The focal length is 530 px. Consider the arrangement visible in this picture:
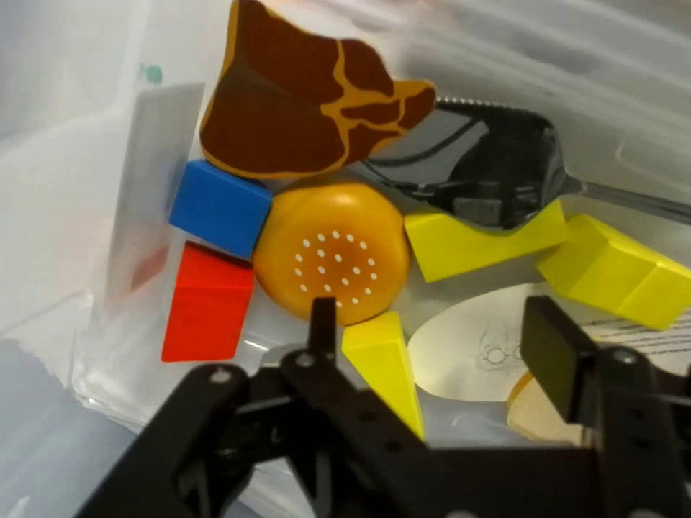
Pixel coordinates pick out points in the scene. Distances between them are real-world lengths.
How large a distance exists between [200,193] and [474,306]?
0.134 meters

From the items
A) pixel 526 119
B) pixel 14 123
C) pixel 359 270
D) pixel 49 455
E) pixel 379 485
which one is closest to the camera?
pixel 379 485

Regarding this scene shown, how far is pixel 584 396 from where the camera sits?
12.9 cm

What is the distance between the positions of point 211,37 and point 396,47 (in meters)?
0.077

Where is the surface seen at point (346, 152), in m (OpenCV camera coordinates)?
(0.000, -0.042, 0.206)

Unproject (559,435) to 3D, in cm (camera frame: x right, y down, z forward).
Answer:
(10.6, 8.8, 26.4)

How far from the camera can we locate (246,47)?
0.195m

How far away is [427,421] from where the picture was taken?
11.45 inches

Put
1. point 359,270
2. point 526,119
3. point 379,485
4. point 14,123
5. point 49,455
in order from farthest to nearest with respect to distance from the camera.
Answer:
point 49,455, point 14,123, point 359,270, point 526,119, point 379,485

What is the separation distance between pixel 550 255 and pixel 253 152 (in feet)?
0.434

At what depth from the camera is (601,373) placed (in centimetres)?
11.6

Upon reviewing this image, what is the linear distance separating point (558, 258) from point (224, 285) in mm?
141

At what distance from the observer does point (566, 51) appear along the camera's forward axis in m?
0.198

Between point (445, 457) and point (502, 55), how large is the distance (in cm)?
16.4

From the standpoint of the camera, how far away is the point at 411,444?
0.288ft

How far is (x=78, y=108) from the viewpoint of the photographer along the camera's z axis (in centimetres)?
24.8

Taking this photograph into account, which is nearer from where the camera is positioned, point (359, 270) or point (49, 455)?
point (359, 270)

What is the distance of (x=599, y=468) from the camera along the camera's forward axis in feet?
0.276

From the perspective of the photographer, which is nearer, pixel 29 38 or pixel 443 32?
pixel 443 32

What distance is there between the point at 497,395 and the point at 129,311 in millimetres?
204

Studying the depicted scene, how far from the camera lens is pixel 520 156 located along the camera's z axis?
0.653 ft

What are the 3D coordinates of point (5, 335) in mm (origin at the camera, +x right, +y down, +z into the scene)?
(-212, 48, 327)

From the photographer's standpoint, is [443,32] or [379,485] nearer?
[379,485]
